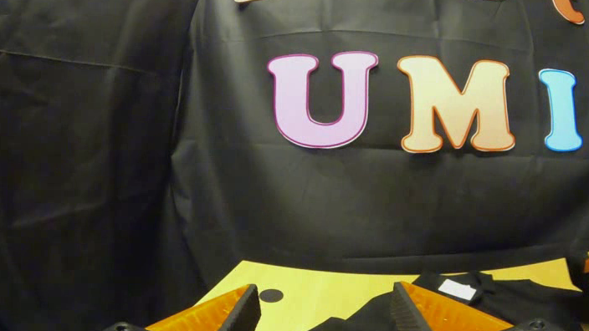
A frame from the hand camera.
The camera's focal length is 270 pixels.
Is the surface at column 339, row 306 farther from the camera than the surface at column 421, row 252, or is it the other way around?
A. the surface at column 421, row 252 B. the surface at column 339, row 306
A
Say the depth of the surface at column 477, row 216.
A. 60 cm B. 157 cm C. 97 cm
A
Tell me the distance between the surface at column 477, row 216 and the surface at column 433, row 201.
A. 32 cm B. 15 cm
B
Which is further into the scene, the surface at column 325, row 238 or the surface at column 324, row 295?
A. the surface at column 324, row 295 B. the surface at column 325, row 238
B
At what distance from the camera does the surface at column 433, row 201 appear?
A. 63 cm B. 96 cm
A
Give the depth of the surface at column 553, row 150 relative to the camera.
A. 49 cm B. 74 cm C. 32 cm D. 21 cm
A
